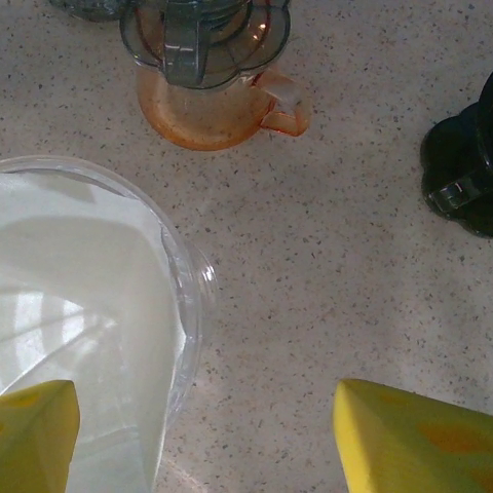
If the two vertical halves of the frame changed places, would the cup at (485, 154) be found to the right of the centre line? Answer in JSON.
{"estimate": "no"}
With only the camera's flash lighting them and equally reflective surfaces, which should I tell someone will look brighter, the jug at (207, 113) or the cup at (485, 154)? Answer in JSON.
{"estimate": "the cup"}
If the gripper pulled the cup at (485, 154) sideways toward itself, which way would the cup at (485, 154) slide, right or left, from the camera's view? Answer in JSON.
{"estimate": "left"}
